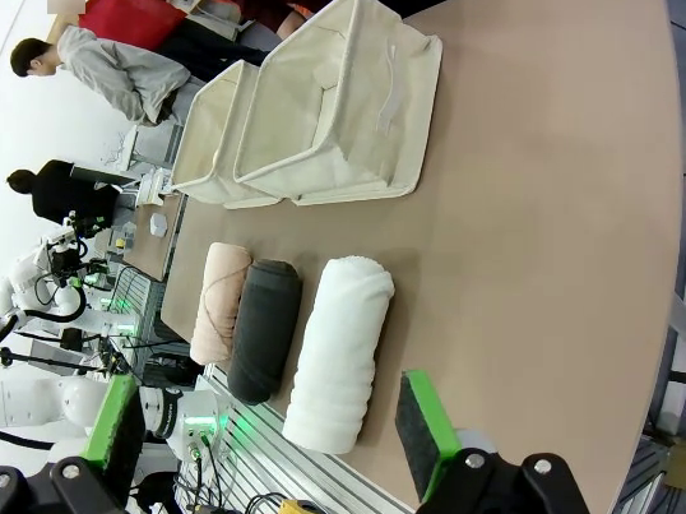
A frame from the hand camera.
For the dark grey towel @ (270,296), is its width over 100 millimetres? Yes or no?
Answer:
No
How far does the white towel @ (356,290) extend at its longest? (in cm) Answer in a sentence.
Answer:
Physically, the white towel @ (356,290) is about 21.1 centimetres in length.
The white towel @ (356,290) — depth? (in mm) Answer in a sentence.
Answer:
The distance from the camera to the white towel @ (356,290) is 472 millimetres.
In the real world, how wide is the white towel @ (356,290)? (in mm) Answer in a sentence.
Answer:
The physical width of the white towel @ (356,290) comes out to 78 millimetres.
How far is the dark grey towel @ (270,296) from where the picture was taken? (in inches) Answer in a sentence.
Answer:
The estimated depth of the dark grey towel @ (270,296) from the camera is 24.9 inches.
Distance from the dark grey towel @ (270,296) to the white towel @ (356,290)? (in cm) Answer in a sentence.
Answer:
In the real scene, the white towel @ (356,290) and the dark grey towel @ (270,296) are separated by 18.5 centimetres, point to point.
